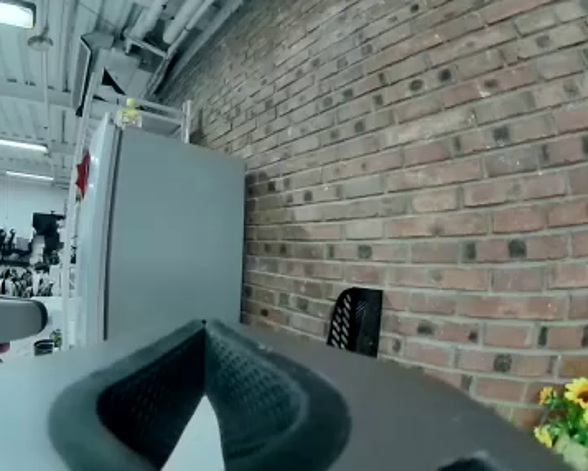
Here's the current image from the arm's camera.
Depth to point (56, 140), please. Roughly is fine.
The distance from the camera to point (56, 140) is 217 cm.

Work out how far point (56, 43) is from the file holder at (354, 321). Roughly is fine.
The vector from point (56, 43) to the file holder at (354, 321) has a length of 284 cm.

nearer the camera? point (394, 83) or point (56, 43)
Between point (394, 83) and point (56, 43), the one closer to the camera is point (394, 83).

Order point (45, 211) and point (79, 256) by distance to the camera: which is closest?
Comparing point (45, 211) with point (79, 256), the nearer to the camera is point (79, 256).

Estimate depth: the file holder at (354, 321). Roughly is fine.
The depth of the file holder at (354, 321) is 71 cm.

